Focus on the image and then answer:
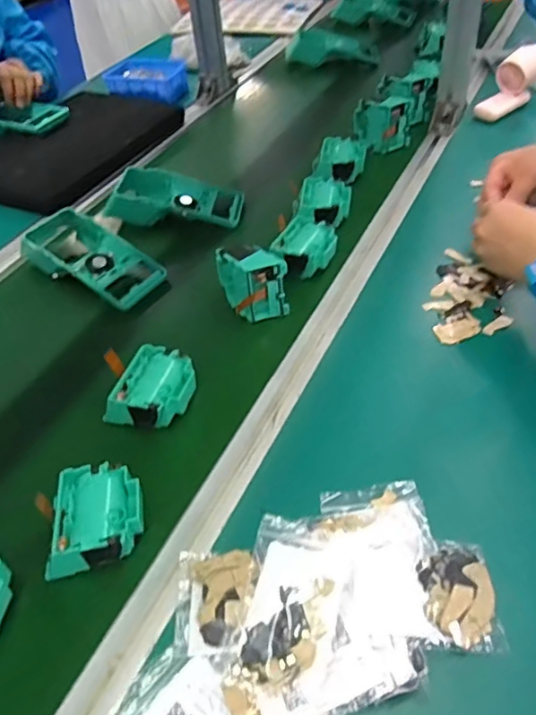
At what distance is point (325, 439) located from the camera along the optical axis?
51.8 centimetres

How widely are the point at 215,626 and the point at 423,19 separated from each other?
1.306 metres

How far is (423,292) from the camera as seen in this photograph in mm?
643

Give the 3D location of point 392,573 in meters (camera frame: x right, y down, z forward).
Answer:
(0.089, 0.156, 0.407)

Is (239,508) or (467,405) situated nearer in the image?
(239,508)

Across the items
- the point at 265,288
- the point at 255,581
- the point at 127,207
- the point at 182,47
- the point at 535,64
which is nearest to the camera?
the point at 255,581

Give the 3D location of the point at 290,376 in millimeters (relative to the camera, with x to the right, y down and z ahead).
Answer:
(23, 19, 568)

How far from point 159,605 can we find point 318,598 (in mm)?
119

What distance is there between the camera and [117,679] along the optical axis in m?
0.383

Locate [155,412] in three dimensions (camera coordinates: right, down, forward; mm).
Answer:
(-101, 50, 507)

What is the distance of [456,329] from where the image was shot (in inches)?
23.54

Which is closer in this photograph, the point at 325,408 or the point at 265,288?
the point at 325,408

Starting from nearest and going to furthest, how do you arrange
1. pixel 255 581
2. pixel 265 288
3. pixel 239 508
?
pixel 255 581, pixel 239 508, pixel 265 288

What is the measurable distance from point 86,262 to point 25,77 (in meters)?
0.497

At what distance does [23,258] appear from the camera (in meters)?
0.703

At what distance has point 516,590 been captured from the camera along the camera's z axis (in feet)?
1.338

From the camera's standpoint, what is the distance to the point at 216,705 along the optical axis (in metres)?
0.366

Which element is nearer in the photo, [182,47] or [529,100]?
[529,100]

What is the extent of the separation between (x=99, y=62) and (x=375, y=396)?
1902 mm

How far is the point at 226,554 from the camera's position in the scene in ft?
1.428

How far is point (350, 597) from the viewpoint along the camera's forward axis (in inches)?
15.58

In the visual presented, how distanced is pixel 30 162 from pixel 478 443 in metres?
0.760

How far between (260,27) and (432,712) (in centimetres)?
138.4
